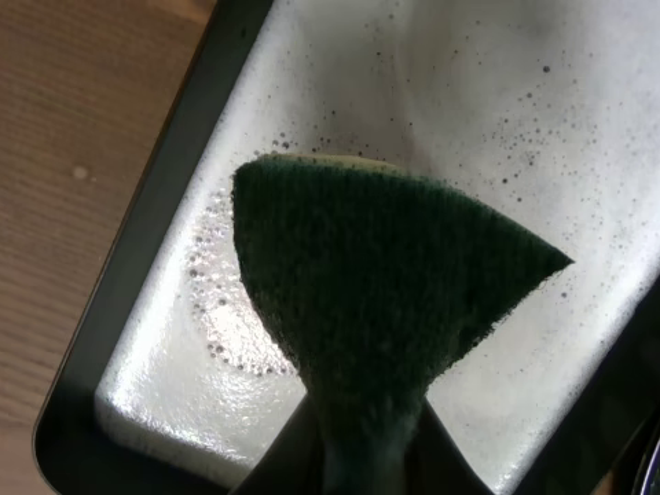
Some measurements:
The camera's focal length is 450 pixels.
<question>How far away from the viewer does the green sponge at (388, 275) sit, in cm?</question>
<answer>Close to 6.8 centimetres.</answer>
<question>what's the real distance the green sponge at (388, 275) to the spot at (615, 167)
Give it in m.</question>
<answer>roughly 0.142 metres</answer>
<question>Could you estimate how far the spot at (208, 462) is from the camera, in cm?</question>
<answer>It's about 18.7 centimetres away.</answer>
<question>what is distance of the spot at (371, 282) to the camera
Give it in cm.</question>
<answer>Depth: 6.8 centimetres.</answer>
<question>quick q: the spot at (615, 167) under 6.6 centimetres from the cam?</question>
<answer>No.</answer>
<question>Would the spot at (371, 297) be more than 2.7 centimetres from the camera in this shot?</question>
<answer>Yes.</answer>
